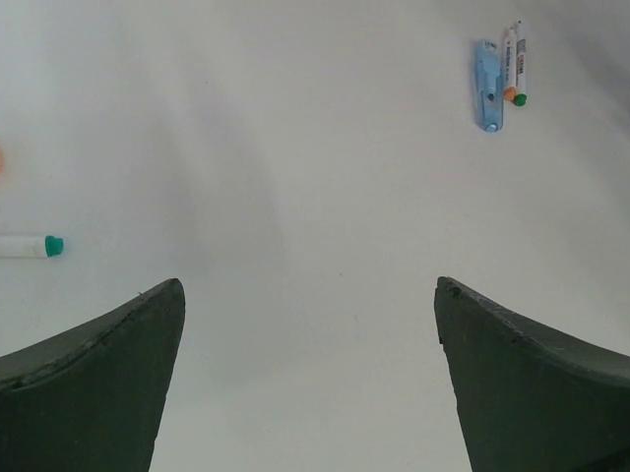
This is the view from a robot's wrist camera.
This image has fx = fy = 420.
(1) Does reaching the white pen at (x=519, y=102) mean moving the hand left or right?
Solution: Right!
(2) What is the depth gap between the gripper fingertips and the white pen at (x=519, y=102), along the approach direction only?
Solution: 0.278 meters ahead.
